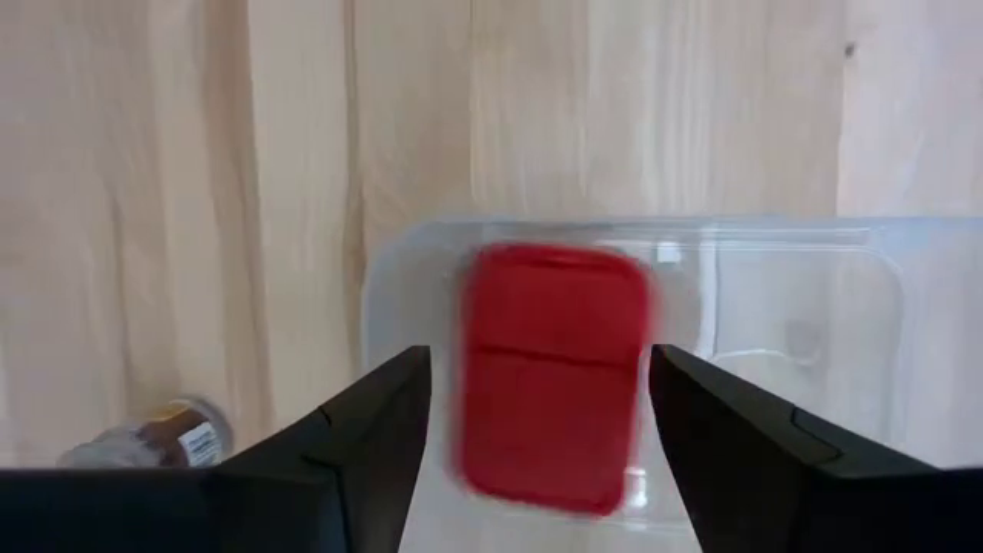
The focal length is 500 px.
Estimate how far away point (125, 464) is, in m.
0.18
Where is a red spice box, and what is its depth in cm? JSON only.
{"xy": [555, 377], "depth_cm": 12.0}
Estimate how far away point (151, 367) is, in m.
0.23
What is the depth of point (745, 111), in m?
0.19
